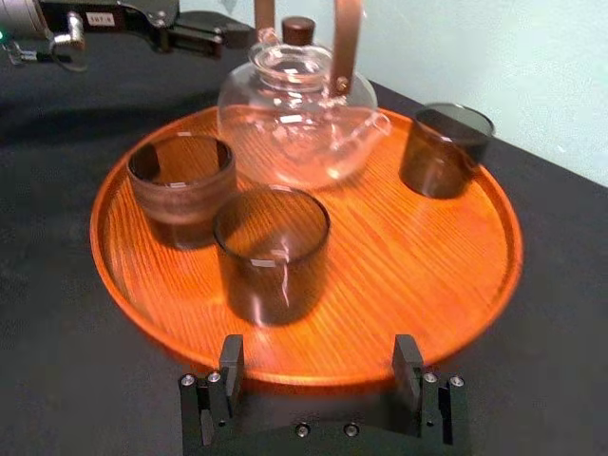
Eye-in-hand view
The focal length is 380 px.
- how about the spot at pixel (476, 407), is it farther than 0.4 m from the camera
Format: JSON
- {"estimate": false}
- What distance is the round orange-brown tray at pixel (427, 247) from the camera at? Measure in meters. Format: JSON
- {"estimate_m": 0.283}
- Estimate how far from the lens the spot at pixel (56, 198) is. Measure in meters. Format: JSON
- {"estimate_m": 0.314}
